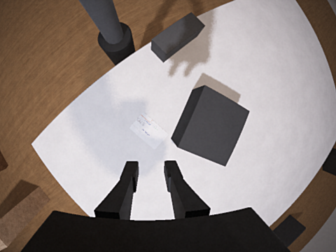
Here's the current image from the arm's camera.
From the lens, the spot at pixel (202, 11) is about 1.05m away.
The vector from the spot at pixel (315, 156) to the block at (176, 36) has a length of 0.80m.
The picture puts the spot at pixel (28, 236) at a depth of 1.07m.
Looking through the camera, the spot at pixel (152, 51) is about 0.37m away.
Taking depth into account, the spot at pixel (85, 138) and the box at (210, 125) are 0.31m apart.
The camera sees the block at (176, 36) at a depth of 0.31m.
